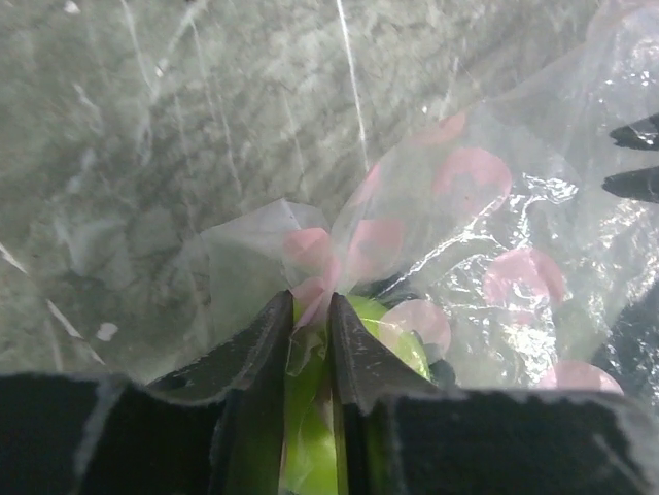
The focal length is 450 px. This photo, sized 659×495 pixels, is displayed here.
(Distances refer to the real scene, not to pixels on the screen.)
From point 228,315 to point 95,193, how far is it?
0.073m

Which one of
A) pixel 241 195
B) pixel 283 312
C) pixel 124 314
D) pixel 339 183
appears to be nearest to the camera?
pixel 283 312

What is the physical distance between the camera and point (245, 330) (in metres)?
0.106

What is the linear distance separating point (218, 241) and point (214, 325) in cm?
3.6

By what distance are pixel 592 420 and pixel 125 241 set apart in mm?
174

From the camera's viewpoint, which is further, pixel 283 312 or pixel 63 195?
pixel 63 195

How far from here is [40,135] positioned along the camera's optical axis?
0.159 meters

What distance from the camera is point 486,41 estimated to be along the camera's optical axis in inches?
11.44

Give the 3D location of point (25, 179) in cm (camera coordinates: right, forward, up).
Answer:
(-10.8, 15.6, 2.4)

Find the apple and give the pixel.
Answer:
[400,330]

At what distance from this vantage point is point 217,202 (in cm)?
19.4

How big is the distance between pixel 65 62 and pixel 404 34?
174mm

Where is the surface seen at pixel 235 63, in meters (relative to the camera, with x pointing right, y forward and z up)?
(-0.042, 0.198, 0.082)

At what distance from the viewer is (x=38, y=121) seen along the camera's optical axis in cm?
15.9

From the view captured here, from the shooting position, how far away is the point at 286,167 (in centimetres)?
21.2

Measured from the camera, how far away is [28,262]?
0.157 m

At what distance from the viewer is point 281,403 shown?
0.374 ft

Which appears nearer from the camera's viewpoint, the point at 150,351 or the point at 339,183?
the point at 150,351
